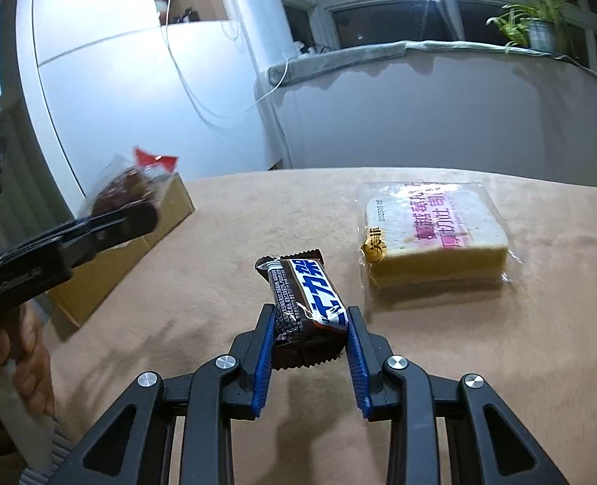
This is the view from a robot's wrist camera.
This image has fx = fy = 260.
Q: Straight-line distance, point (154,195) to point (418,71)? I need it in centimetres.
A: about 68.0 centimetres
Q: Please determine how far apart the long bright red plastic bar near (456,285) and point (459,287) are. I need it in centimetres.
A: No long bright red plastic bar in view, so I can't say.
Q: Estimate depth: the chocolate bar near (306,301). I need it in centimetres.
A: about 11.5 centimetres
